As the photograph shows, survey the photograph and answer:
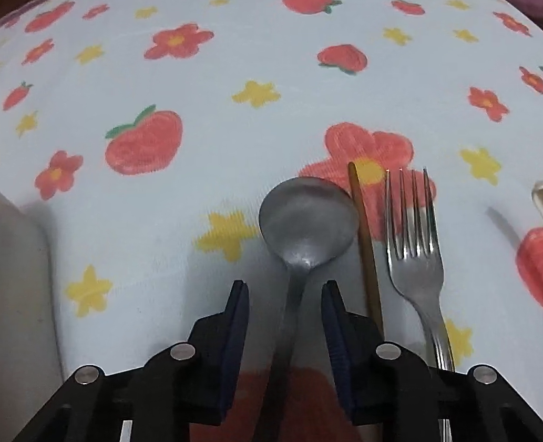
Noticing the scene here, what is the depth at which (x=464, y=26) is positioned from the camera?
237mm

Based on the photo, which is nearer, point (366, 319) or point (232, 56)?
point (366, 319)

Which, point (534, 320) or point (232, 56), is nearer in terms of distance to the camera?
point (534, 320)

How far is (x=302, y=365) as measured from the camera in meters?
0.118

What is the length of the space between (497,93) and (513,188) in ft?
0.306

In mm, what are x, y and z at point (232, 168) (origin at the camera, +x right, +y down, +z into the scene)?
(-20, -27, 161)

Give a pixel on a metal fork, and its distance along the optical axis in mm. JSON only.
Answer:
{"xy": [416, 252], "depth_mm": 135}

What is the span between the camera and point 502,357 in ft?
0.364

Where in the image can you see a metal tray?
(8,273)

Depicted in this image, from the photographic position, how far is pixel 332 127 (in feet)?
0.565

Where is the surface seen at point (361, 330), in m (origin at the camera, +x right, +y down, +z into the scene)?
(0.027, 0.033, 0.090)

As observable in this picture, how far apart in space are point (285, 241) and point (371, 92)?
116 millimetres

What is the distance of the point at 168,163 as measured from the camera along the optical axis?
0.165m

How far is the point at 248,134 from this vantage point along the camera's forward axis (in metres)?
0.171

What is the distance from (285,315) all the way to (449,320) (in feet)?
0.238

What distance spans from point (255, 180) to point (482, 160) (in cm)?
13.4

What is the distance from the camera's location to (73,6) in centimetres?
29.7

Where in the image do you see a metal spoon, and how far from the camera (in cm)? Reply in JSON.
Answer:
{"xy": [306, 221], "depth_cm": 13.8}

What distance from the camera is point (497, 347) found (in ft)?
0.371

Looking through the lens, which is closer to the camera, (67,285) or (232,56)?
(67,285)

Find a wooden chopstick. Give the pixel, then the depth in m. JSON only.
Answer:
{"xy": [368, 252], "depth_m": 0.136}
